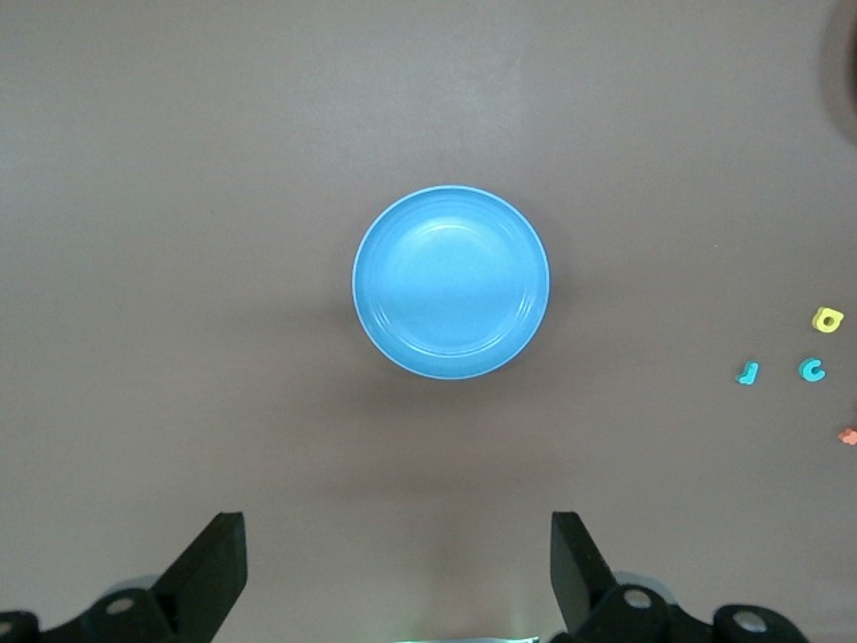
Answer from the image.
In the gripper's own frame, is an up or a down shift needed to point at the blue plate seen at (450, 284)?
up
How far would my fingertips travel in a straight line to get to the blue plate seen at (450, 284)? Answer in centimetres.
39.0 cm
